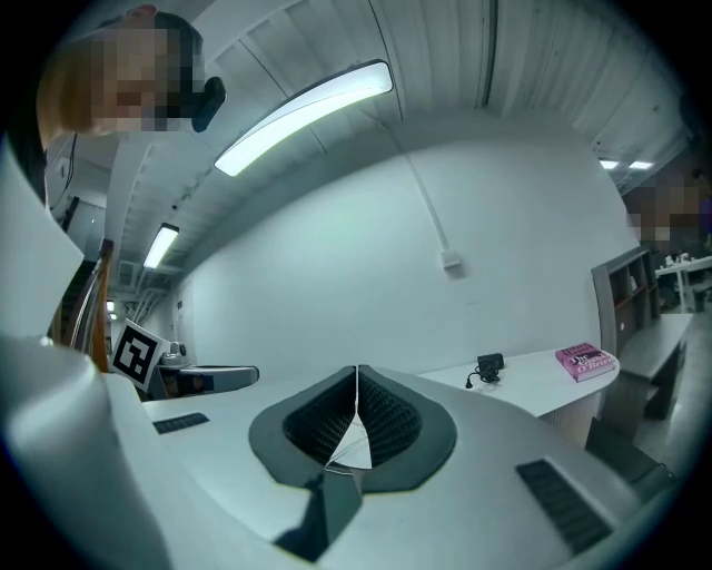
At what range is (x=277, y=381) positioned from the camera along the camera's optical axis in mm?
1146

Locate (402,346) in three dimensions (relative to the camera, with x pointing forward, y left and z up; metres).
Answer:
(0.902, -0.255, -0.355)

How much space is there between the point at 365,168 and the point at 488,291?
115.7 cm

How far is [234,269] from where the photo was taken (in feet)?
4.762

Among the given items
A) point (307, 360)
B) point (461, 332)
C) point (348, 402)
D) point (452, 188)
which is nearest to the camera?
point (348, 402)

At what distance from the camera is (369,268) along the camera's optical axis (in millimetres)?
1013

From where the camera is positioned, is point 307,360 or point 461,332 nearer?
point 461,332

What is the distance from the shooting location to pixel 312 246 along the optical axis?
1168 millimetres

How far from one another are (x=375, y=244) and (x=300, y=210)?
2.276ft

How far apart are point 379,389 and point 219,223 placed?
248.3cm

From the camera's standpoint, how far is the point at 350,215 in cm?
109.4

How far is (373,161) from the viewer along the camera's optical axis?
3.583ft

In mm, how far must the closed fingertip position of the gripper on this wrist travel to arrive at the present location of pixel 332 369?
1050

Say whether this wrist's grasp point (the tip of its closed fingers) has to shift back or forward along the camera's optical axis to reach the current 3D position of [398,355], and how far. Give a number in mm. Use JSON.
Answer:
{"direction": "forward", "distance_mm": 795}

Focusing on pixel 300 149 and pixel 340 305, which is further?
pixel 300 149

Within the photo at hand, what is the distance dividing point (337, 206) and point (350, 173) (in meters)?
0.300

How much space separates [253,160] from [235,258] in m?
0.991

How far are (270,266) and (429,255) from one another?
1.180 meters

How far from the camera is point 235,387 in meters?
0.168

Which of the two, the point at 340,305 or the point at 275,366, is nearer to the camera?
the point at 340,305

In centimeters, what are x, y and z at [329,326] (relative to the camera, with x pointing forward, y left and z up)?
(105.6, 17.6, -27.4)

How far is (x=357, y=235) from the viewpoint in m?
1.063

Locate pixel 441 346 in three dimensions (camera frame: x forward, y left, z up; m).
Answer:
(0.833, -0.459, -0.343)

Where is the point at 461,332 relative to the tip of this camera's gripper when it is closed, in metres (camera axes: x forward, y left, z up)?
(0.701, -0.569, -0.208)

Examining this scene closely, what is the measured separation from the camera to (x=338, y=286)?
1.065 meters

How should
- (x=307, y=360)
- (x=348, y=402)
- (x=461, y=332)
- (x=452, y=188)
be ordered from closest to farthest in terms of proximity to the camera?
(x=348, y=402)
(x=461, y=332)
(x=452, y=188)
(x=307, y=360)

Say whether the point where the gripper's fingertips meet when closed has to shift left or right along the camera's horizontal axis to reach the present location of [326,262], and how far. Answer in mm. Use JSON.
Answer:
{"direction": "left", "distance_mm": 199}
